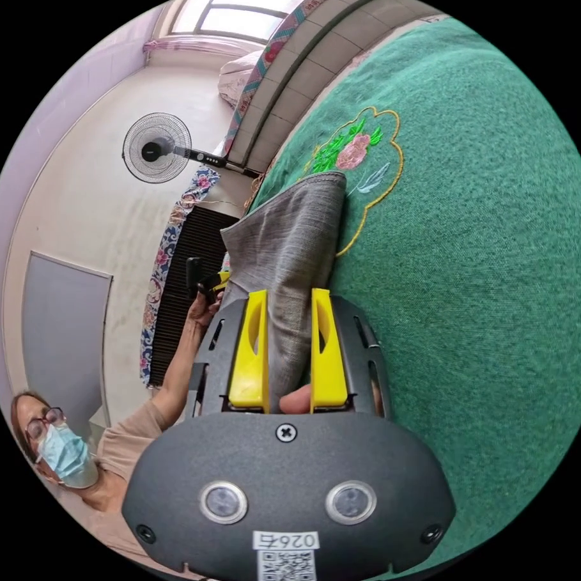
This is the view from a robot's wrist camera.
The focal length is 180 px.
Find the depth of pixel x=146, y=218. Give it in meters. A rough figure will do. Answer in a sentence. The image puts pixel x=146, y=218 at a depth of 1.4 m.
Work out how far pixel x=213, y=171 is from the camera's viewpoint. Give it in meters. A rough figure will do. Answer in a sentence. From the lens, pixel x=213, y=171 is about 1.6 m away.
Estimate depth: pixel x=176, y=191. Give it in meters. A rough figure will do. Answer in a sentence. The distance between the lens and pixel x=176, y=191 is 1.5 m.
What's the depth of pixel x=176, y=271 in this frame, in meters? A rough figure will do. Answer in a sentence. Pixel x=176, y=271 lies at roughly 1.4 m from the camera.
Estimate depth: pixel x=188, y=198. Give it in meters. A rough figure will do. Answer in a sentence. The camera is separated from pixel x=188, y=198 by 1.5 m.
